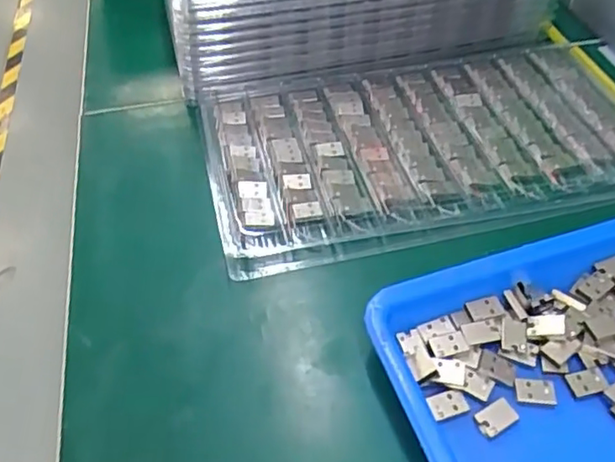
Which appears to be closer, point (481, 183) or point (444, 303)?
point (444, 303)

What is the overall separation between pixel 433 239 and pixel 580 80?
0.19m

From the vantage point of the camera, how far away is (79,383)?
0.31 metres

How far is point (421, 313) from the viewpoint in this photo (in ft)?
1.03

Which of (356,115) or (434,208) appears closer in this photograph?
(434,208)

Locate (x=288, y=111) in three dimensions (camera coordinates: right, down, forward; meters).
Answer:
(-0.014, -0.087, 0.443)

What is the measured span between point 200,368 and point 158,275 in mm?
73

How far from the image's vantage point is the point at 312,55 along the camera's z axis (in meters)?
0.46

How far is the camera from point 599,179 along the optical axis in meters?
0.38

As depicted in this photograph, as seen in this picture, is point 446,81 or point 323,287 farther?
point 446,81

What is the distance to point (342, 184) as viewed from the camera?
0.39 meters

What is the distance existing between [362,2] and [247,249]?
0.21m

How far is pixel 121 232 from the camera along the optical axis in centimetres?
38.9

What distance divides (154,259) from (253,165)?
8.7cm

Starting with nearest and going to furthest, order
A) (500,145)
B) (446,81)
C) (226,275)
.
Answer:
(226,275)
(500,145)
(446,81)

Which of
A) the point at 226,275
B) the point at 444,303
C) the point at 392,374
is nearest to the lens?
the point at 392,374

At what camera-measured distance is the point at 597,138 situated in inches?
16.11

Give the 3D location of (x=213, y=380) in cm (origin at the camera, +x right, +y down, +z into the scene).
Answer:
(-4.6, 7.3, 30.6)

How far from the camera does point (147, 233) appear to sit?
1.274 ft

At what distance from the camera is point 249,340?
0.32m

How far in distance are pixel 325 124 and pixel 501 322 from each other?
0.19m

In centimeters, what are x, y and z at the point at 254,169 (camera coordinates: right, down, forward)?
(-3.4, -4.0, 39.3)

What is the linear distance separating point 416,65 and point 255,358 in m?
0.27
